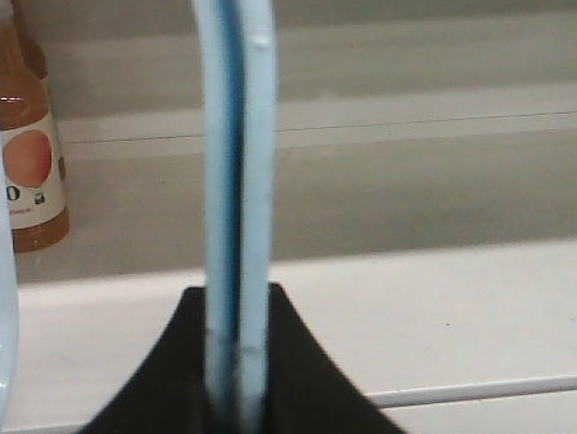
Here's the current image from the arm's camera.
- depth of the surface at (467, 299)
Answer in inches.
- 18.0in
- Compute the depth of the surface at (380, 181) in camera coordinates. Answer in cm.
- 60.1cm
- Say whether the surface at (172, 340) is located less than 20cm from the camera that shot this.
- yes
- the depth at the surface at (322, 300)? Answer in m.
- 0.457m
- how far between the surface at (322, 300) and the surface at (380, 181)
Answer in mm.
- 182mm
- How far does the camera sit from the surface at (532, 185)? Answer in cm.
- 59.4cm
